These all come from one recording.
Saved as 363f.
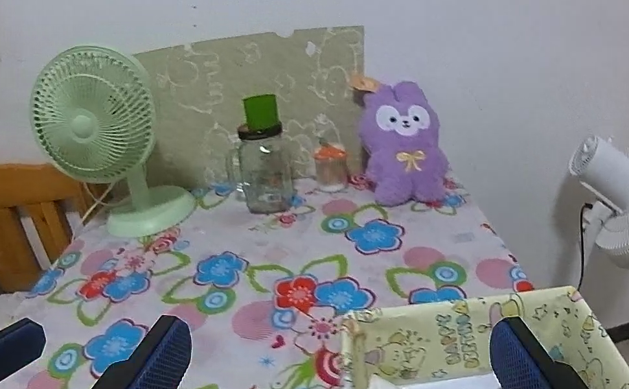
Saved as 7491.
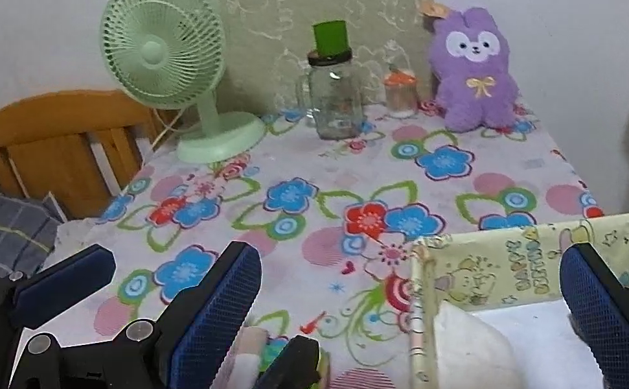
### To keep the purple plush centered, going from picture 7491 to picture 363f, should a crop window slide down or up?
down

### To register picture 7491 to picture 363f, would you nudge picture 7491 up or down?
down

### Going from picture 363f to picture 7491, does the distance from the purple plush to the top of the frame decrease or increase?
decrease

